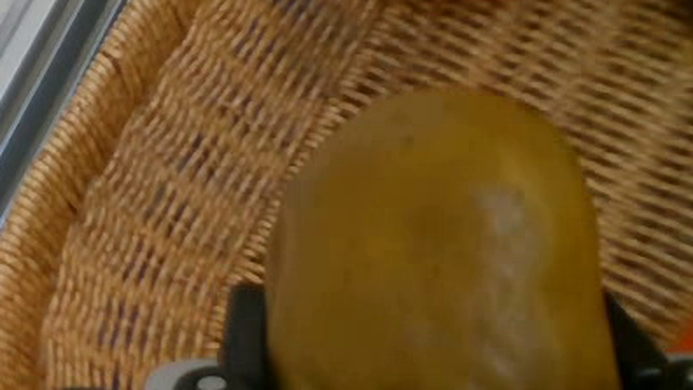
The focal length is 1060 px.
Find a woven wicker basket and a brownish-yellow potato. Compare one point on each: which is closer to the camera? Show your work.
Woven wicker basket: pixel (273, 20), depth ≈ 35.7 cm
Brownish-yellow potato: pixel (440, 343), depth ≈ 13.9 cm
Comparison: 13.9 < 35.7
Closer: brownish-yellow potato
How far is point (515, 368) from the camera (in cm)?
13.6
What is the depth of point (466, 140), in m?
0.150
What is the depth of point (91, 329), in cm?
32.1
